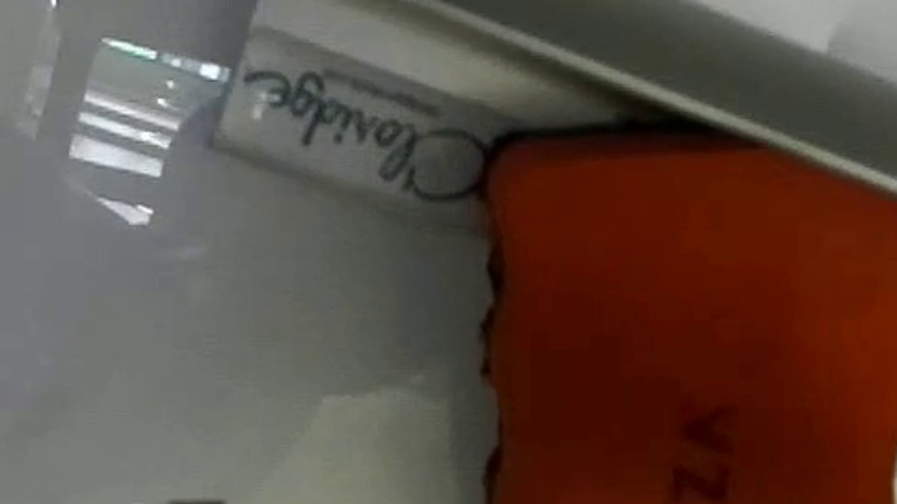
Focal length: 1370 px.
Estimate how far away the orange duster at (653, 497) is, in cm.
17.9
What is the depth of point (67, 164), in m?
0.194
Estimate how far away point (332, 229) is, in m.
0.199
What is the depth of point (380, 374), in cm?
20.7
